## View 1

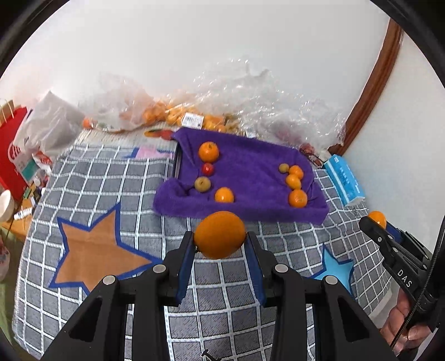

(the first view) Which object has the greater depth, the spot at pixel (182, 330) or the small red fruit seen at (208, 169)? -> small red fruit seen at (208, 169)
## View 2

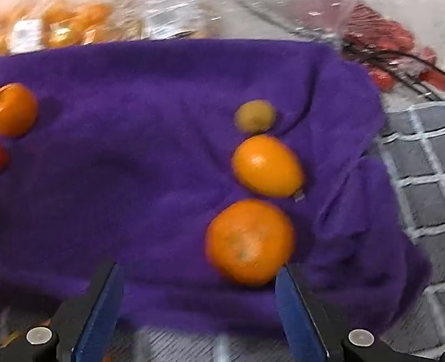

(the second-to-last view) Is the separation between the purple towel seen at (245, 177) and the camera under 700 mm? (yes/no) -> Yes.
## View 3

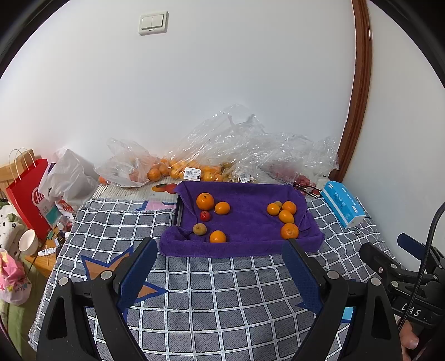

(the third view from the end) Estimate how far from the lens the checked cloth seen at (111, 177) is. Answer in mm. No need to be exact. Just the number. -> 278
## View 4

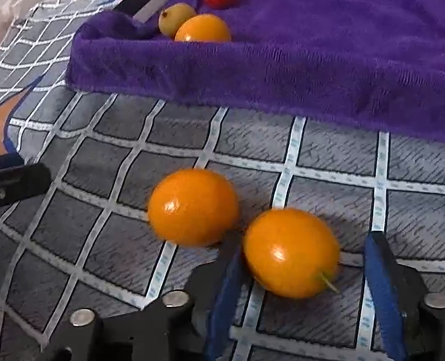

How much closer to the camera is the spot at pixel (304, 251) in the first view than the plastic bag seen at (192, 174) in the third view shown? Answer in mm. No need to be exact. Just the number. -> 221
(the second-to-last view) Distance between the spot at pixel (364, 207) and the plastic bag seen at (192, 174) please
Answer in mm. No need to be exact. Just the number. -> 693
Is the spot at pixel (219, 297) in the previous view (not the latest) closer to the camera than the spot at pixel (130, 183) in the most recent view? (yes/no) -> No.
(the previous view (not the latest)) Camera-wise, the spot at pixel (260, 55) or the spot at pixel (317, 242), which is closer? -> spot at pixel (317, 242)
